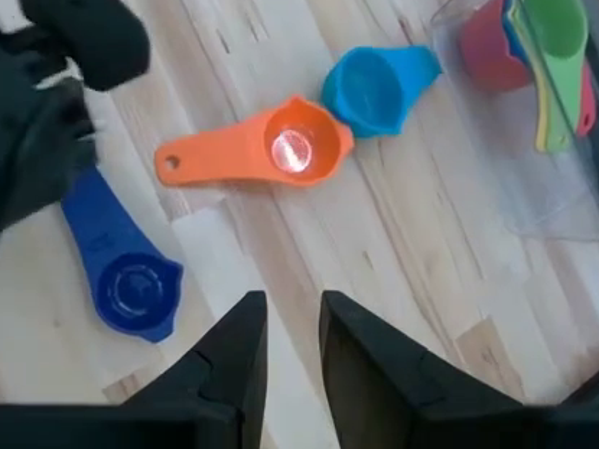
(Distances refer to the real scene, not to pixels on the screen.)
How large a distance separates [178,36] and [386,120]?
16.7 centimetres

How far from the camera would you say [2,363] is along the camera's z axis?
0.875 feet

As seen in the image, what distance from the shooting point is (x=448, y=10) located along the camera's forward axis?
428 millimetres

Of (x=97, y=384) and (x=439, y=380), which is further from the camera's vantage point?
(x=97, y=384)

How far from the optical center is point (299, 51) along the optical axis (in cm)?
37.2

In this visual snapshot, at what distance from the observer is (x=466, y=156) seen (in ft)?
1.41

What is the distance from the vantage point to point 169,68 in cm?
32.7

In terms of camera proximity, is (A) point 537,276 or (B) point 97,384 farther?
(A) point 537,276

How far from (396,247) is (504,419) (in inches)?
13.94

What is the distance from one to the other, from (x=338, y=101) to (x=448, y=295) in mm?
187

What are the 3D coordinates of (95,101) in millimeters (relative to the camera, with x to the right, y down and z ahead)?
(-137, -83, 304)

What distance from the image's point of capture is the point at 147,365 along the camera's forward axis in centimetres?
30.3

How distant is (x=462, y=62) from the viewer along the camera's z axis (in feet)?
1.42

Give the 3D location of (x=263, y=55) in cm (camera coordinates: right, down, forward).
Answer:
(-2.8, -12.9, 35.9)

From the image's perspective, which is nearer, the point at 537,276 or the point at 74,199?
the point at 74,199

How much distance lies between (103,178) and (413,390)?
0.883ft

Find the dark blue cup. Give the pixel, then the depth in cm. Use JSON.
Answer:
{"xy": [134, 288], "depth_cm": 29.2}

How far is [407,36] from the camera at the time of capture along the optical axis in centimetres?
41.6
